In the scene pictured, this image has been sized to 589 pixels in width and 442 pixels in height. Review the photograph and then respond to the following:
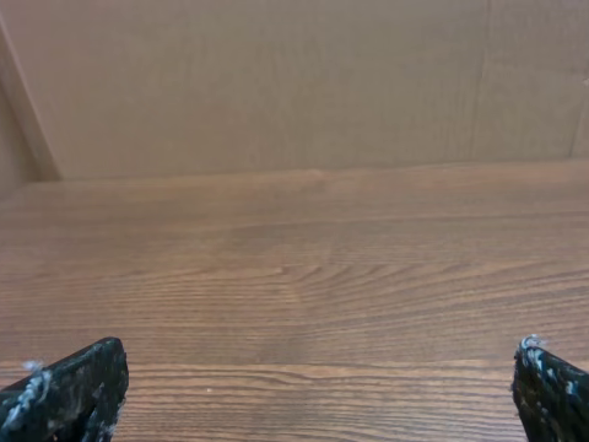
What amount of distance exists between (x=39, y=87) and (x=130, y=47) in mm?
166

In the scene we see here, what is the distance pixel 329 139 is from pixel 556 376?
551 millimetres

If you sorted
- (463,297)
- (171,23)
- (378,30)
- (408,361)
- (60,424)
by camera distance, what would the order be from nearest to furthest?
(60,424)
(408,361)
(463,297)
(378,30)
(171,23)

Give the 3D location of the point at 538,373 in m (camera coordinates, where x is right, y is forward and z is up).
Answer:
(0.053, 0.082, -0.033)

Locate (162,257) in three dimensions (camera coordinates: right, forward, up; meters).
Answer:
(-0.146, 0.457, -0.040)

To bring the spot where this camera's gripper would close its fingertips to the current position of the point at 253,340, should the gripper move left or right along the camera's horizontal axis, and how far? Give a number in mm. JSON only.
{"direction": "left", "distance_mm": 40}

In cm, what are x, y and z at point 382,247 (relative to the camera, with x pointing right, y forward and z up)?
(9.4, 42.1, -2.8)

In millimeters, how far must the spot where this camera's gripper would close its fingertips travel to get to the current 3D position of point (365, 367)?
216

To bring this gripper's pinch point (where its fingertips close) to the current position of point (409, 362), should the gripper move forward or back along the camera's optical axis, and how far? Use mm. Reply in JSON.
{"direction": "forward", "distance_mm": 195}

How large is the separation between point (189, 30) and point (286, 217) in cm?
29.6

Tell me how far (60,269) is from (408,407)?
0.40m

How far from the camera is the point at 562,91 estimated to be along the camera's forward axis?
0.52 m

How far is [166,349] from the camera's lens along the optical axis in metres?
0.34

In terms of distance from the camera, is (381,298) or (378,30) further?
(378,30)

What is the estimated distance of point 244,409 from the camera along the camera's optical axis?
0.28m

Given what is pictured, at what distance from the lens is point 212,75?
584 millimetres

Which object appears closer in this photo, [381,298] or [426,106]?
[381,298]

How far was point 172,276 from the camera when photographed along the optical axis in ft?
1.39

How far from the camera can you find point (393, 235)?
17.30 inches

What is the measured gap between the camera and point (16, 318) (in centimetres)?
39.7

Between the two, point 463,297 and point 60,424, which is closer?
point 60,424

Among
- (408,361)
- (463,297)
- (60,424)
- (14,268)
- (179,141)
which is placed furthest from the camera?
(179,141)

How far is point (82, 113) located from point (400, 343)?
58.9 cm

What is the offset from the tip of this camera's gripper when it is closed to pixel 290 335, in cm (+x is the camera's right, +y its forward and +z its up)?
(-1.0, 23.5, -6.1)

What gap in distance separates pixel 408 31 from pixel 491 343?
1.351 feet

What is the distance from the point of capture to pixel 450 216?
0.46m

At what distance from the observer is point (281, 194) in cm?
56.0
